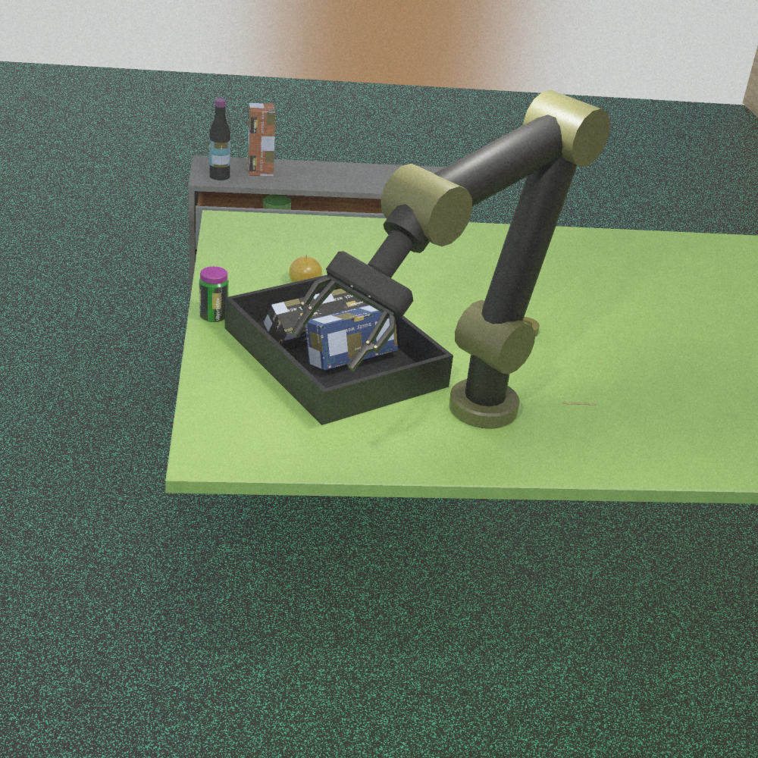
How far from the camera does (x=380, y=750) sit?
2.531 meters

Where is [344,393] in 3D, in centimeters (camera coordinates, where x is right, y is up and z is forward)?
(-6.5, -2.8, 209.4)

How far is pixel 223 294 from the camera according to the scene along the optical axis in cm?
236.0

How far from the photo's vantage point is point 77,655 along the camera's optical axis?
2694 mm

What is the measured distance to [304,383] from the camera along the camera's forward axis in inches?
83.52

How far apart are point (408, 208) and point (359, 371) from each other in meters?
0.542

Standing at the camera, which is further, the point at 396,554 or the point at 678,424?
the point at 396,554

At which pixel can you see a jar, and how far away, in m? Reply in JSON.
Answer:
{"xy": [213, 293], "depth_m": 2.347}

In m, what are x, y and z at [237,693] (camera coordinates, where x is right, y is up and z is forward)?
(-0.334, -0.743, 2.637)

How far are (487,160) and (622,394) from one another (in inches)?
26.22

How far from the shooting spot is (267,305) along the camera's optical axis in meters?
2.394

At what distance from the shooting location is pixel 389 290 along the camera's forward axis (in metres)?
1.772

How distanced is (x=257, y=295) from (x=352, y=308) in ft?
0.704

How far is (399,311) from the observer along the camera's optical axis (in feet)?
5.799

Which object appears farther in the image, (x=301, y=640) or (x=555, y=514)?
(x=555, y=514)

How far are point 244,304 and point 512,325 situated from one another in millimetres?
617

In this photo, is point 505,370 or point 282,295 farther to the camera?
point 282,295

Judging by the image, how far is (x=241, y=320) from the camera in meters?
2.292
